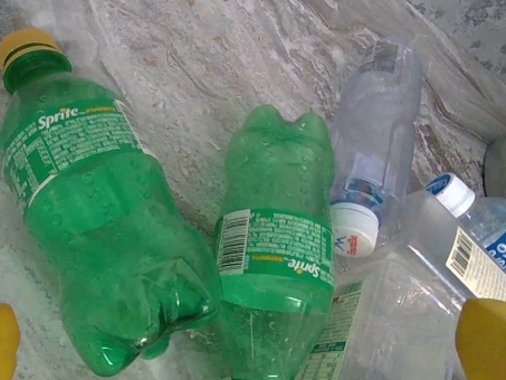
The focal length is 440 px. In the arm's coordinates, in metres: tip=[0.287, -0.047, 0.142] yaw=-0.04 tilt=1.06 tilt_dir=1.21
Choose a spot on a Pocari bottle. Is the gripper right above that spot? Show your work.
Pocari bottle: pixel (503, 239)
Going straight down, the gripper lands at: (126, 360)
Gap right in the image: about 0.238 m
Gap up in the image: about 0.084 m
Image right, in the arm's axes = (cos(yaw), sin(yaw)) = (cos(-0.04), sin(-0.04)) = (0.999, -0.040)
Image up, in the arm's axes = (-sin(yaw), cos(yaw)) = (0.040, 0.999)
Move = gap right * image right + gap up * image up = 0.238 * (0.999, -0.040) + 0.084 * (0.040, 0.999) = (0.241, 0.074) m
New position = tip + move = (0.287, -0.047) + (0.241, 0.074) = (0.528, 0.027) m
Distance to move = sqrt(0.241^2 + 0.074^2) = 0.252 m
Lined up (within 0.02 m)? 0.252 >= 0.02, so no
